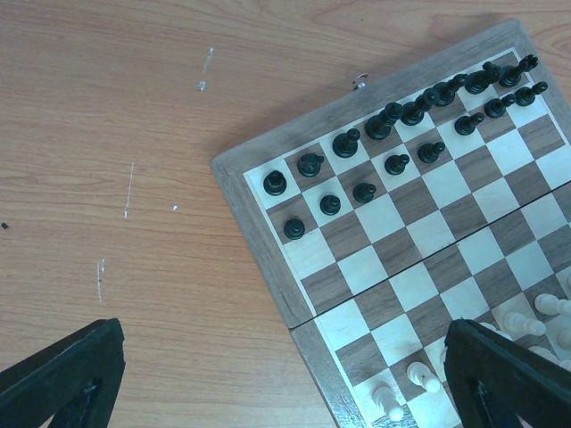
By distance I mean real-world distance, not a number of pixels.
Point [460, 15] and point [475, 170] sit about 153 millimetres from each other.
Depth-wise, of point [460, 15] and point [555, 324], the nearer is point [555, 324].
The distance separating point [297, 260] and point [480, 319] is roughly 149 millimetres.
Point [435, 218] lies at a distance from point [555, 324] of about 125 millimetres.
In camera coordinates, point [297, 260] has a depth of 264 millimetres.
